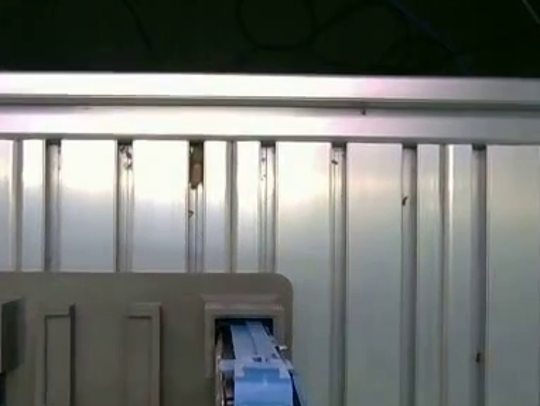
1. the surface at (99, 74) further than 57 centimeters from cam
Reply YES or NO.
NO
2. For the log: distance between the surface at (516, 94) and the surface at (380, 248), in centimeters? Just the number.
11.5
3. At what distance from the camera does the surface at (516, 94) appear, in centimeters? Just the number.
32.9
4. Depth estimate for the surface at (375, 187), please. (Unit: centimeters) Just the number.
32.1
